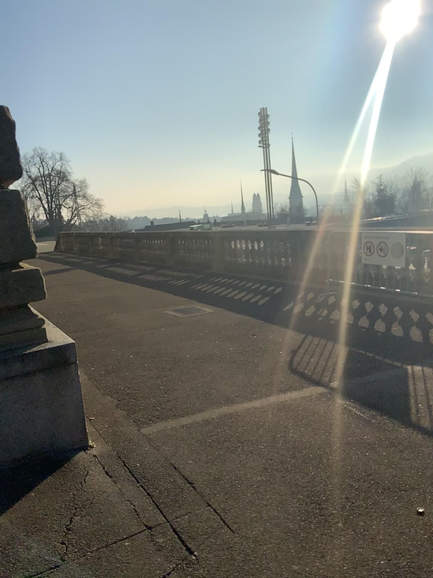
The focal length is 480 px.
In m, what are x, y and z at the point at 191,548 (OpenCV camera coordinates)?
(-0.11, 1.20, 2.15)

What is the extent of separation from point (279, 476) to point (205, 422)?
85 cm

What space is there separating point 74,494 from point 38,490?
8.8 inches

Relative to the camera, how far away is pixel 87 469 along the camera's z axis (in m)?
2.88

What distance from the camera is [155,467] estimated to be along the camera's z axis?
2854 millimetres

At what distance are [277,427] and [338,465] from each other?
0.59 metres

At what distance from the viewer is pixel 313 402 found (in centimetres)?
365

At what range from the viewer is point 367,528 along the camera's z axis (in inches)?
88.3

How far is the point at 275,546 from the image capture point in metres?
2.15

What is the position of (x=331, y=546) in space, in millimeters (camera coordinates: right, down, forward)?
(522, 1185, 2139)

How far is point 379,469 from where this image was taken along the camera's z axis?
2.72 m

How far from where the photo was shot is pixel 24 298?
9.95ft

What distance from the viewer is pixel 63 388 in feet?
10.1

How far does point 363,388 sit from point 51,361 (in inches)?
99.1

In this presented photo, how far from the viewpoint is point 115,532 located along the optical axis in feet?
7.55

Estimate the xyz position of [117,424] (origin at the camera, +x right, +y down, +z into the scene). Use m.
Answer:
(-0.72, 1.03, 3.46)
